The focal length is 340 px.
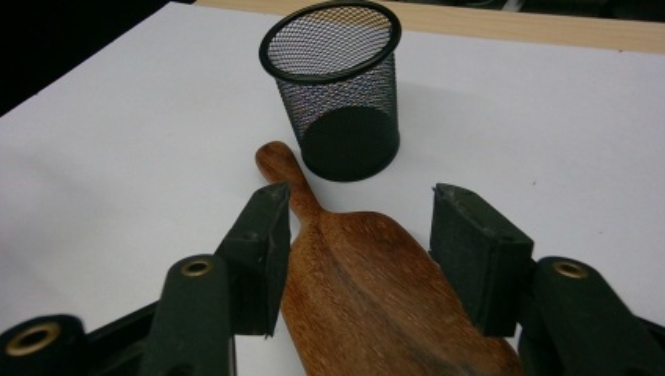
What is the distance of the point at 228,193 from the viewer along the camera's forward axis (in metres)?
0.28

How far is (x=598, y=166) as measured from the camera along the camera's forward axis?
0.23m

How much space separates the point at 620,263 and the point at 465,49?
0.24m

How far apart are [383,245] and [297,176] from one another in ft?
0.30

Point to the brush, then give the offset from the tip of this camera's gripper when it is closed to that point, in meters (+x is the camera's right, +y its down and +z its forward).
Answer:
(369, 289), offset (0.009, 0.042, 0.051)

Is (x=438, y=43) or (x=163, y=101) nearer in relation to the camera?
(x=438, y=43)

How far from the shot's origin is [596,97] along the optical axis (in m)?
0.27

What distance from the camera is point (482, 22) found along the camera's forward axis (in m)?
0.39

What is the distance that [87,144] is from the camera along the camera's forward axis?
35.5cm

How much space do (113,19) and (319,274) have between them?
0.86 m

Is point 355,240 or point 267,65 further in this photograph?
point 267,65

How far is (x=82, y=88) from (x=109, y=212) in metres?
0.24

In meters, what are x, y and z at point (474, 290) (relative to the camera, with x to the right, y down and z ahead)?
(0.033, 0.024, 0.079)

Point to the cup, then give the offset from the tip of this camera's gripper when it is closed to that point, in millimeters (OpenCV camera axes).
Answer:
[337, 86], offset (-5, -64, 82)

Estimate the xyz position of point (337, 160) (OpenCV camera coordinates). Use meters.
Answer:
(0.004, -0.019, 0.250)

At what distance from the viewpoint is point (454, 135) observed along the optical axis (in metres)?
0.27

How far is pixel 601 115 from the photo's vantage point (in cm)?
25.9

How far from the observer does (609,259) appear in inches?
7.69

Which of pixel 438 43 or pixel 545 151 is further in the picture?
pixel 438 43
